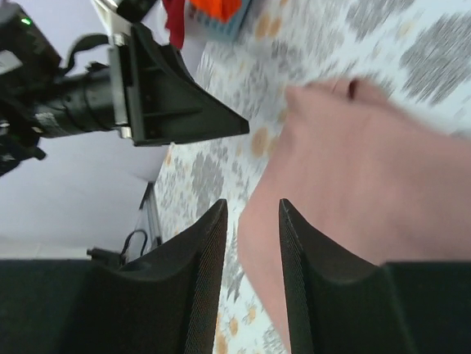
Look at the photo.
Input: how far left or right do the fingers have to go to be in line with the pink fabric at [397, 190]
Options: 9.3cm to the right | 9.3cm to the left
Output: 9.3cm to the right
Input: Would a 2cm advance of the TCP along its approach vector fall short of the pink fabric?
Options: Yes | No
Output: Yes
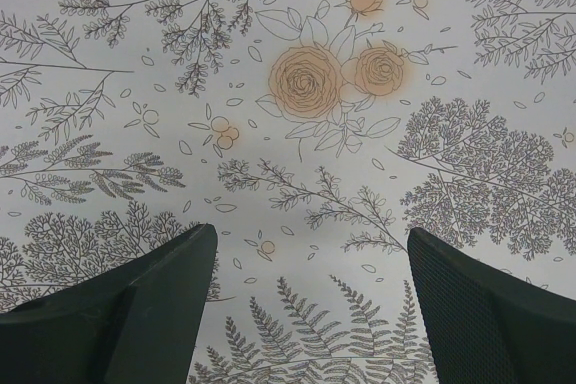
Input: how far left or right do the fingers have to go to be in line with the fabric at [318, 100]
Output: 0.4cm to the right
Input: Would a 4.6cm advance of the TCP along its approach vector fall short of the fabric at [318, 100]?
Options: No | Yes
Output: Yes
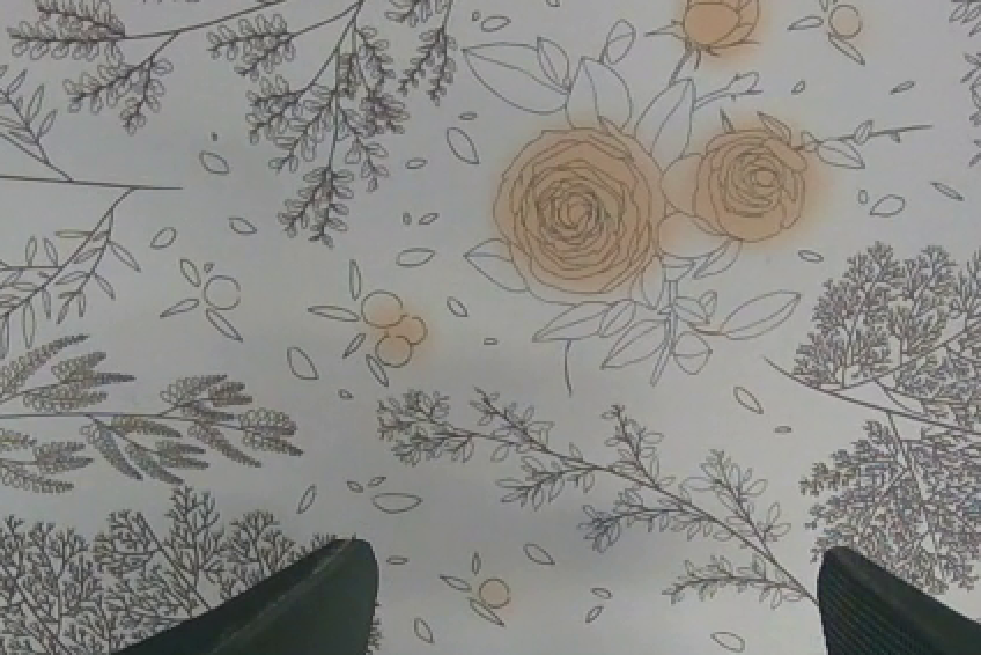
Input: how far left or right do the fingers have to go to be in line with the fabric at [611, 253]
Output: 0.4cm to the right
